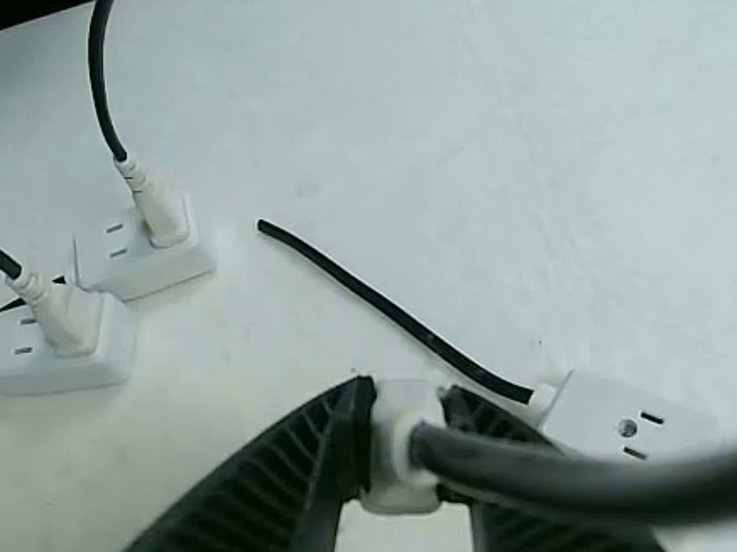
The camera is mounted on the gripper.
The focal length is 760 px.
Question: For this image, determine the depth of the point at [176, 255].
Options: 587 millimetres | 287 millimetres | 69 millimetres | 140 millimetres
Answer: 287 millimetres

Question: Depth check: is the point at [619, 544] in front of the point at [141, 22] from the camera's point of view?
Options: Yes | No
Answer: Yes

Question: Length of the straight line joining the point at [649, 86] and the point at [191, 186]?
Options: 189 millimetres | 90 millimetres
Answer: 189 millimetres

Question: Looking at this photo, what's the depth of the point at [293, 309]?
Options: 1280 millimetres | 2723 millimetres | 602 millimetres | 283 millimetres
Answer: 283 millimetres

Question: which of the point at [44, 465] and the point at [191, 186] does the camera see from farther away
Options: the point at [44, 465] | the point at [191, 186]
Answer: the point at [191, 186]

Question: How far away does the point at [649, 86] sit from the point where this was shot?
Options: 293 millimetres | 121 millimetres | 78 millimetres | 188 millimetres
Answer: 293 millimetres

